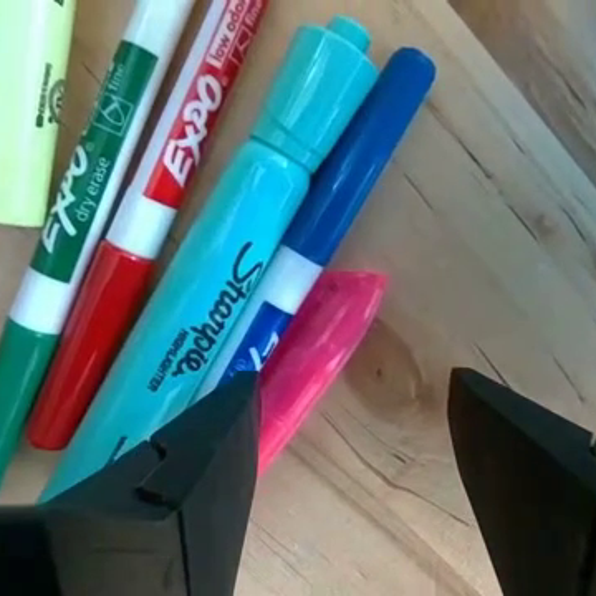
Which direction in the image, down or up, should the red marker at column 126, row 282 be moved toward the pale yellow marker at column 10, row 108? Up.
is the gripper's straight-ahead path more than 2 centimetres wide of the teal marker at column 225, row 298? Yep.
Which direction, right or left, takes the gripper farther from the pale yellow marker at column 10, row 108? Right.
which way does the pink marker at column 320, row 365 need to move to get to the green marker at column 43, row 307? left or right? Left.
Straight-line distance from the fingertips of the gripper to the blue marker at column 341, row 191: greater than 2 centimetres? Yep.
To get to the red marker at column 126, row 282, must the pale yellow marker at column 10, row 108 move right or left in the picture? Right.
